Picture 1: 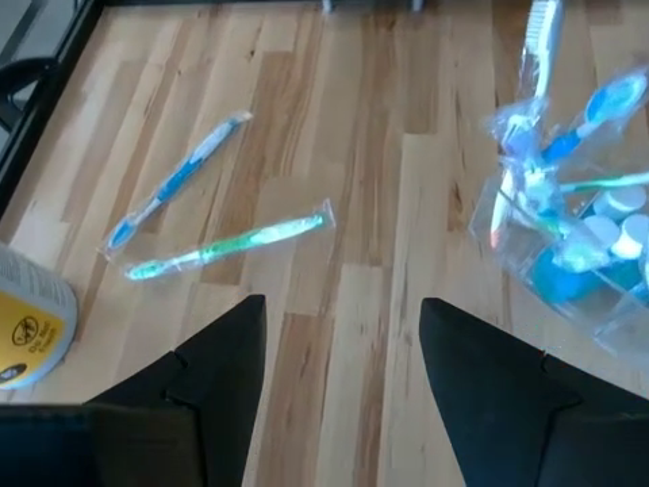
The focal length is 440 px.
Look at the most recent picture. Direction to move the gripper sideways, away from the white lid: left.
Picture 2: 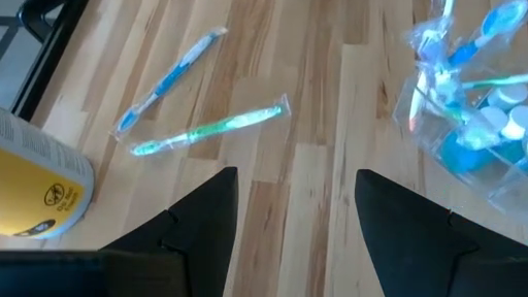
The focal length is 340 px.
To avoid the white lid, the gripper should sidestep left.
